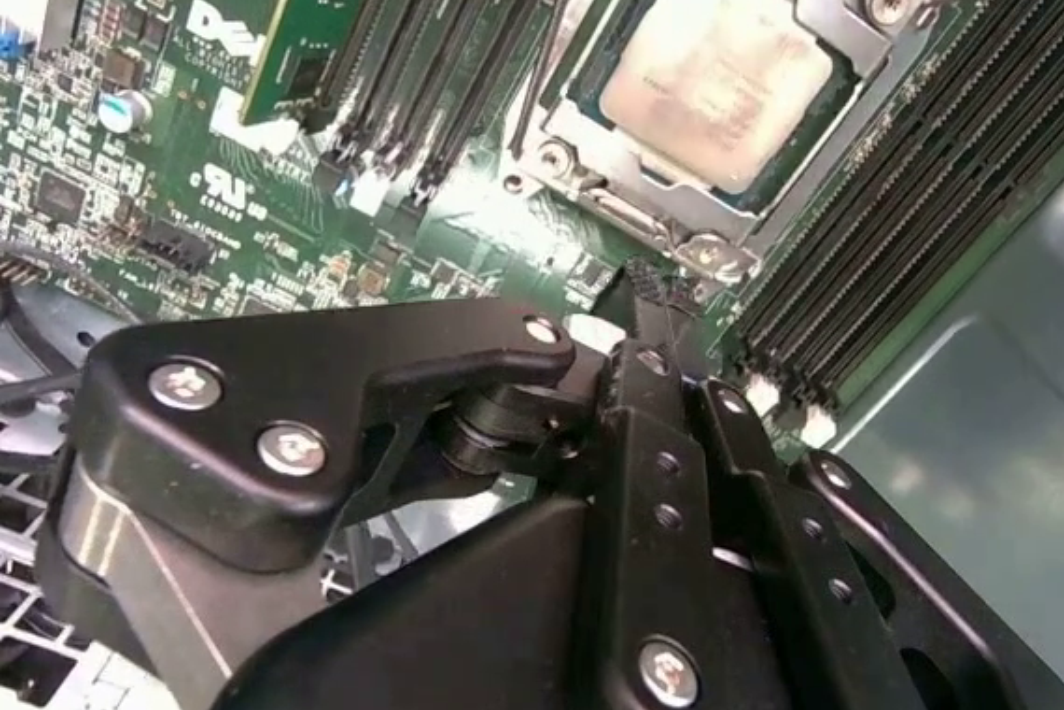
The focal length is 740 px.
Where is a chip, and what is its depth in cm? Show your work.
Position in the image: (719, 73)
Edge pixels: (637, 28), (792, 131)
Size in the image = sqrt((792 - 637)**2 + (131 - 28)**2) = 186 px
Real size ~ 4.3 cm
Depth = focal length * real size / size in the image = 740 * 4.3 / 186 = 17.1 cm
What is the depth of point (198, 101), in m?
0.182
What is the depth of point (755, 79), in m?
0.168
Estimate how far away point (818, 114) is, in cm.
17.7
